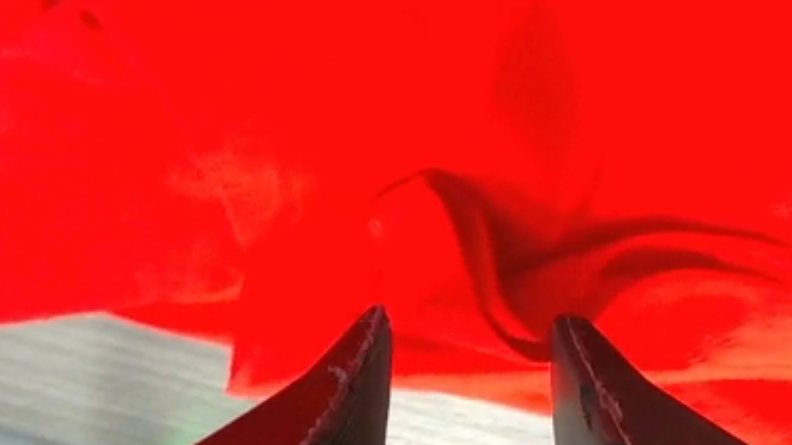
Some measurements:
Distance, please: fingertips to the red fabric at column 735, row 39.
Answer: 6.5cm
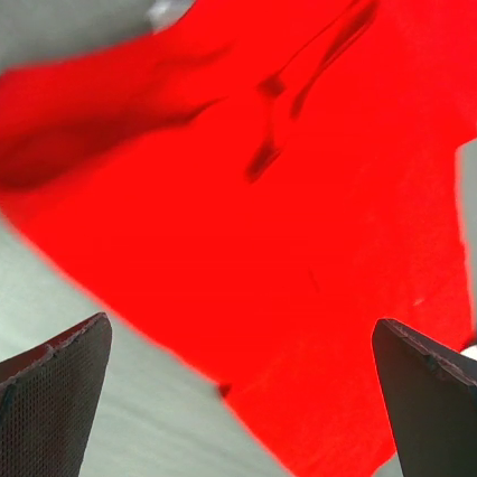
Distance, please: fingertips to the red fabric at column 237, row 172.
Answer: 15.8cm
